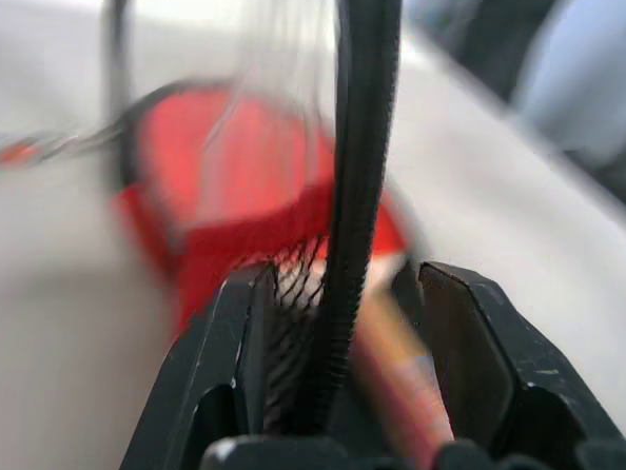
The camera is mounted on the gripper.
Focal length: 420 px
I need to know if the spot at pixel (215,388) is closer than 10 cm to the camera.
yes
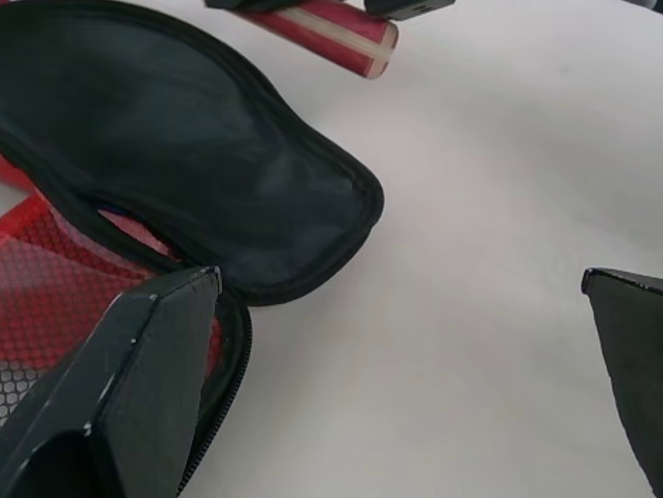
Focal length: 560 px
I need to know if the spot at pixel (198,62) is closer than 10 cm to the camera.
no
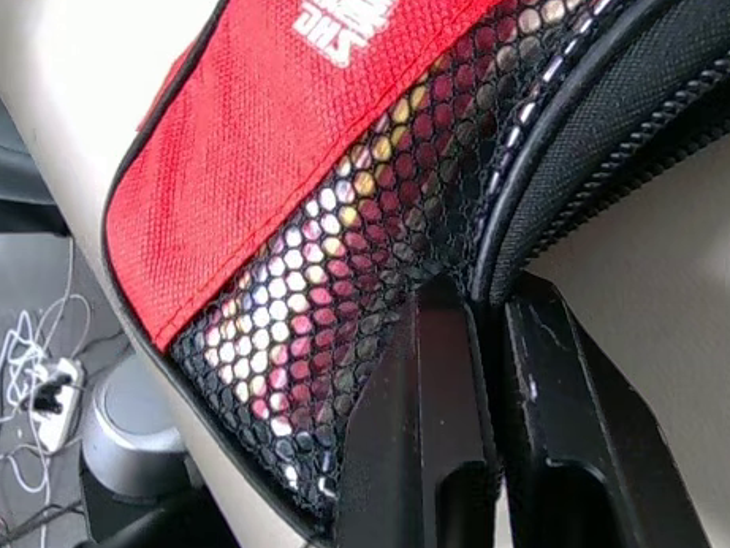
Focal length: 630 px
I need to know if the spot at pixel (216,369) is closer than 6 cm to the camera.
no
